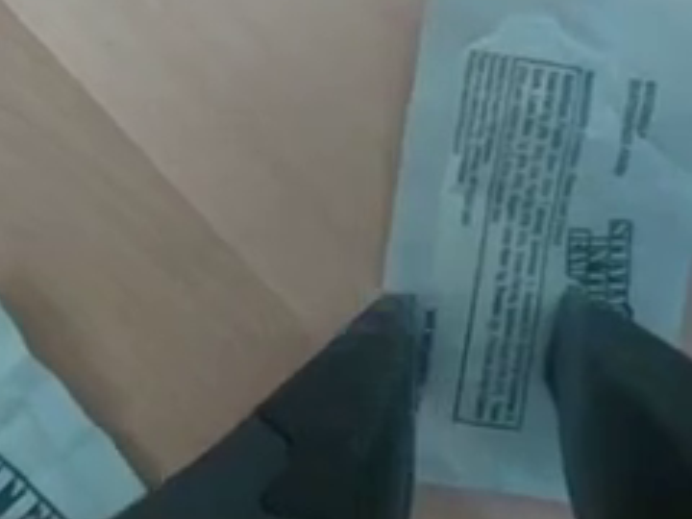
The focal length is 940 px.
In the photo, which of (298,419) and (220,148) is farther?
(220,148)

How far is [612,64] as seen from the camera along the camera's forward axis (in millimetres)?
100

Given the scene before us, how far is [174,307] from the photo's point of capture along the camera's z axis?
0.109 meters

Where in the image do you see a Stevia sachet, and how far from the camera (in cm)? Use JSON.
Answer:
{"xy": [569, 209], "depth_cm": 10.3}

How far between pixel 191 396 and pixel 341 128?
1.42 inches

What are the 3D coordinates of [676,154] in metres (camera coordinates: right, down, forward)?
(0.037, -0.012, 0.101)

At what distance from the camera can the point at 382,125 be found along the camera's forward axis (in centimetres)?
10.3

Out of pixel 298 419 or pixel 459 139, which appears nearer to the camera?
pixel 298 419

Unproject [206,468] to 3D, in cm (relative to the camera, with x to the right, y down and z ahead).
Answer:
(-1.0, 1.5, 6.9)

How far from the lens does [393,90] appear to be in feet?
0.336

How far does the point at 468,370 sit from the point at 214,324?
3.0 cm

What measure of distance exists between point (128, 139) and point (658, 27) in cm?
6.0

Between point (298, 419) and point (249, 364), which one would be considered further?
point (249, 364)

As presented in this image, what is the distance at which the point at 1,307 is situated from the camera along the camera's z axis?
10.9 cm

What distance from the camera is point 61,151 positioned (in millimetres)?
106

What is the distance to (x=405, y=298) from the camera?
0.344ft

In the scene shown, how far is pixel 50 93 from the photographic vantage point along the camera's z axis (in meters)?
0.104
